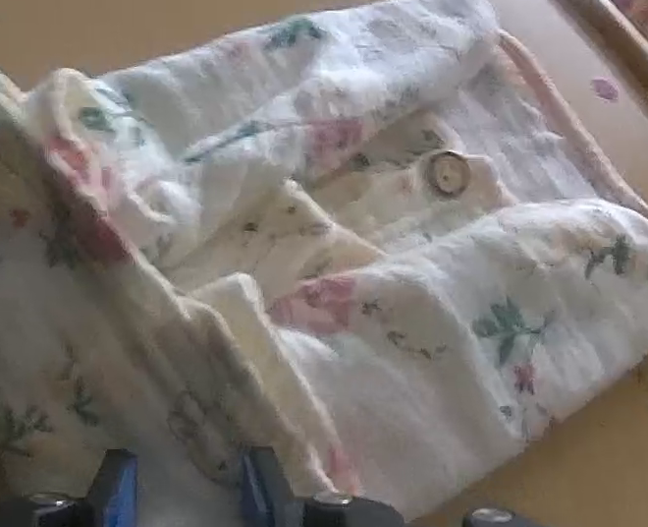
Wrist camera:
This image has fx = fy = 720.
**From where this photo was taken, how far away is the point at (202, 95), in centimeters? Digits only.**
23.1

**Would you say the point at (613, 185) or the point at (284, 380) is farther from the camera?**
point at (613, 185)

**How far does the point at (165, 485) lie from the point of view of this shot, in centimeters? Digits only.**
16.1

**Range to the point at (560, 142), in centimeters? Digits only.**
29.1

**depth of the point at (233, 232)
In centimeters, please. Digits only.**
20.2

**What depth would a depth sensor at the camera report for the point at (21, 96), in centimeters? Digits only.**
18.5

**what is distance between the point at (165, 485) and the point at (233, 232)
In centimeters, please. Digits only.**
7.4

